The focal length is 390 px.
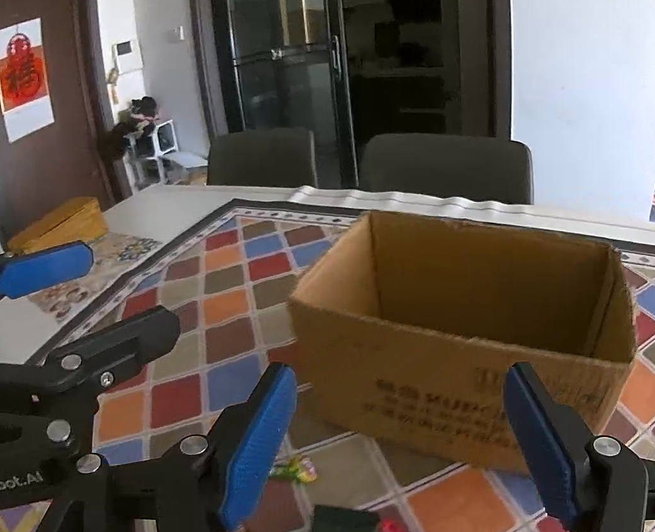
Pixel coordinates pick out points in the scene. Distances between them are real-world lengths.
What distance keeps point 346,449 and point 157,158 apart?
7.080ft

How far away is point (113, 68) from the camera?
1.885 meters

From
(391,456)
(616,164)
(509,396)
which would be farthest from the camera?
(616,164)

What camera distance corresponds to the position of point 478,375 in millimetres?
212

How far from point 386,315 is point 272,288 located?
198 millimetres

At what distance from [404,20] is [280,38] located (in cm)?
60.1

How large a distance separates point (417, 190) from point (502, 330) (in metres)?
0.490

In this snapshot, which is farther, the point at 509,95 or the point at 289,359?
the point at 509,95

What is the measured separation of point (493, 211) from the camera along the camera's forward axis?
26.35 inches

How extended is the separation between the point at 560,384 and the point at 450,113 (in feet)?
5.365

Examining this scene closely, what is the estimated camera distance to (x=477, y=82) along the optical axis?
1.372m

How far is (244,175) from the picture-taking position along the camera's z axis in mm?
1071

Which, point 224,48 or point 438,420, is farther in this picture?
point 224,48

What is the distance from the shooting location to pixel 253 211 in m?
0.834

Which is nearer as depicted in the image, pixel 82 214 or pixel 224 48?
pixel 82 214

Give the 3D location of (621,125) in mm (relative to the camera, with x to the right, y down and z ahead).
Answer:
(1012, -508, 1026)

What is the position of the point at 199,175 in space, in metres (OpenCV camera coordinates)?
(-0.719, -0.488, 2.037)

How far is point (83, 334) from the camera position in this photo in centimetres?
53.7

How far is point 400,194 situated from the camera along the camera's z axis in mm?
781

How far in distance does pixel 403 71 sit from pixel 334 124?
45.2cm

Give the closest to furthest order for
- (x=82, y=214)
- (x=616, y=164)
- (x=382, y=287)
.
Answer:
(x=382, y=287)
(x=82, y=214)
(x=616, y=164)

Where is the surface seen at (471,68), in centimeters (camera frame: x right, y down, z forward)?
(55.9, -81.4, 137.2)

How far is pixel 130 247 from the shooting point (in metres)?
0.791
